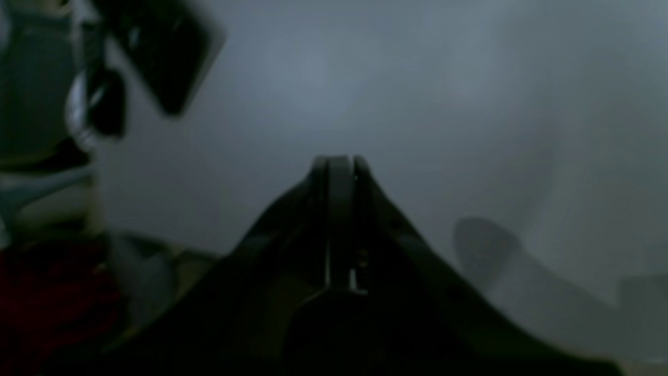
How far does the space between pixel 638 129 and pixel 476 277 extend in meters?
0.117

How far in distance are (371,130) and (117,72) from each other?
0.454 m

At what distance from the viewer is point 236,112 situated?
0.343 m

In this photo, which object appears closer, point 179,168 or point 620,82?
point 620,82

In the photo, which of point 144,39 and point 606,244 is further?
point 144,39

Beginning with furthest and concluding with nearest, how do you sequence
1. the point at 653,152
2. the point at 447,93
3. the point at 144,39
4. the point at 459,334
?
the point at 144,39
the point at 447,93
the point at 653,152
the point at 459,334

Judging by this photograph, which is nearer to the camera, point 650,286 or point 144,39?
point 650,286

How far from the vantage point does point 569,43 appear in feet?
0.537

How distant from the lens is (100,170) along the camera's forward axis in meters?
0.601

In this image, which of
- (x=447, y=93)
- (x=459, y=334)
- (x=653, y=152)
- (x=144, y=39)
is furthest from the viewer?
(x=144, y=39)

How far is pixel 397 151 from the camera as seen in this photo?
232 mm

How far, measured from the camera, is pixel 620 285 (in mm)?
159

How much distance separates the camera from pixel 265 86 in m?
0.312

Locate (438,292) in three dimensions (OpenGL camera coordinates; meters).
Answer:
(0.021, -0.021, -0.062)

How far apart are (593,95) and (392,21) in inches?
5.22

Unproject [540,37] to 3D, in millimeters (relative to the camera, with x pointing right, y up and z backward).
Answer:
(113, 83, -171)

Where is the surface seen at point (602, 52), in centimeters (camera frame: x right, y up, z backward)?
(13.5, 6.8, -15.5)

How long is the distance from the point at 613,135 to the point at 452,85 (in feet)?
0.293

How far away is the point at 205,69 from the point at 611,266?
402 millimetres

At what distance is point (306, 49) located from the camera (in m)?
0.277

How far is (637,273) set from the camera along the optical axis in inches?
6.11

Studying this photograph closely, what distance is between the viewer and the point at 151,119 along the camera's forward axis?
0.452m

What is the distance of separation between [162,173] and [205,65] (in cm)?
17.9
